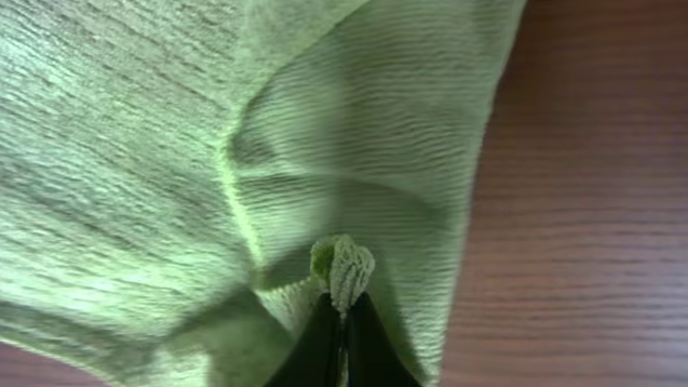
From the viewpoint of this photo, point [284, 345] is 13.0 cm away.
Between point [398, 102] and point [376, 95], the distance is 0.7 cm.
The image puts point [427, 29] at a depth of 10.3 cm.
